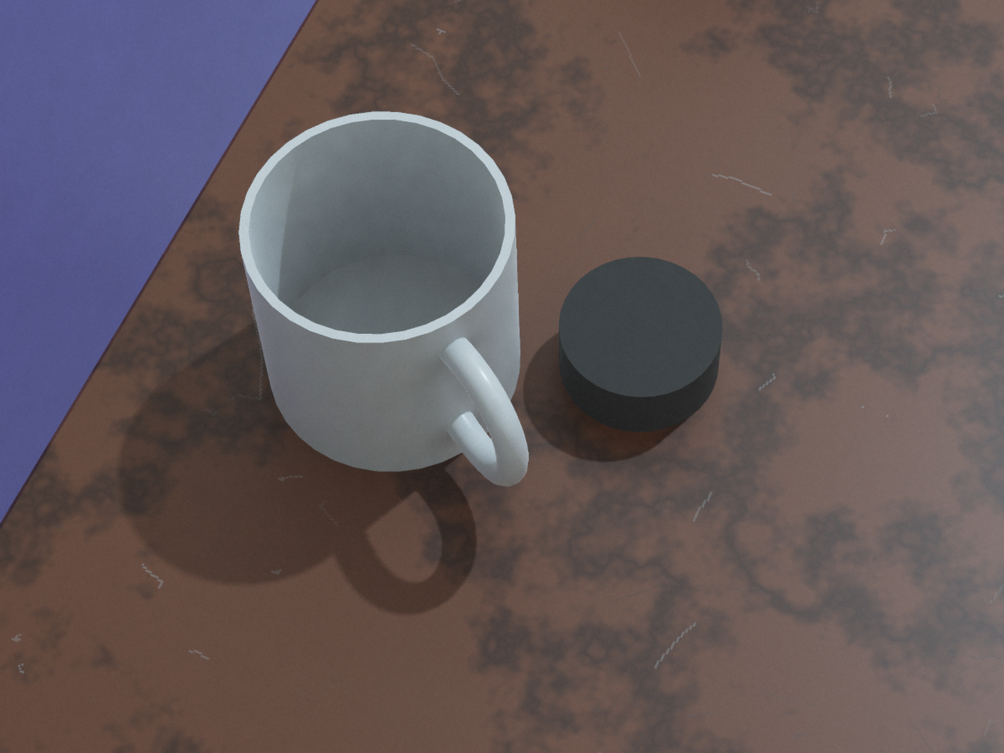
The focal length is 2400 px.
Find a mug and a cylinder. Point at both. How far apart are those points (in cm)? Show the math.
Mug: at (385, 266), depth ≈ 82.2 cm
Cylinder: at (639, 344), depth ≈ 78.1 cm
Difference across the image ≈ 8.9 cm
Depth difference = 82.2 - 78.1 = 4.1 cm
Distance = √(difference across the image² + depth difference²) = √(8.9² + 4.1²) = 9.8 cm
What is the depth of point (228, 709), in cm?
74.7
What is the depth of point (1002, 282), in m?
0.817
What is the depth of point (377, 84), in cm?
86.6
